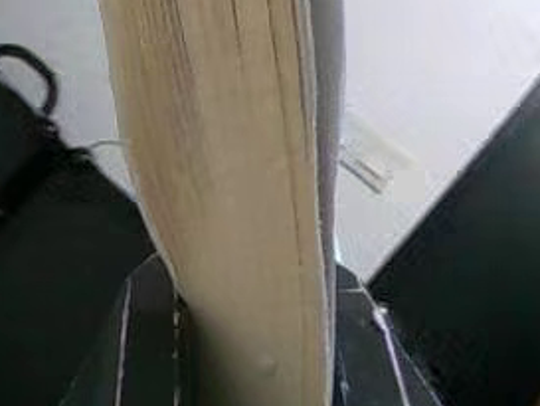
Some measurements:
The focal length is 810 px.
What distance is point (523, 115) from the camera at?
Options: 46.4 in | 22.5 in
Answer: 46.4 in
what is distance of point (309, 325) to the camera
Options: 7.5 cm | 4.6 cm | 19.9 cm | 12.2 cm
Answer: 7.5 cm
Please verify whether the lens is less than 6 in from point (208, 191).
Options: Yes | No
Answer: Yes
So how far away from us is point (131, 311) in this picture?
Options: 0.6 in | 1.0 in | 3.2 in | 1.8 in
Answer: 3.2 in
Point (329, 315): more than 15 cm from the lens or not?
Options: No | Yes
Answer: No
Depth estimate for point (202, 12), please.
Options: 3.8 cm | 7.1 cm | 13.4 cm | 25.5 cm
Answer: 7.1 cm
